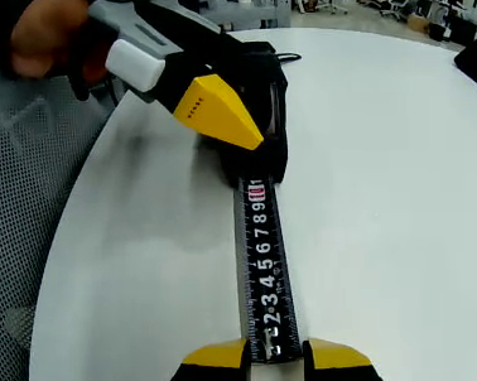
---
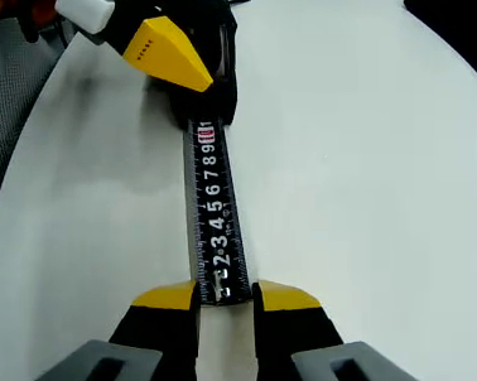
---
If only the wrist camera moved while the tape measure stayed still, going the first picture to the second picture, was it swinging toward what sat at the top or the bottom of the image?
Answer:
the bottom
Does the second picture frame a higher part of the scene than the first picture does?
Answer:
no
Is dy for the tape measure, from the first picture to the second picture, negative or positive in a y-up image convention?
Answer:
positive
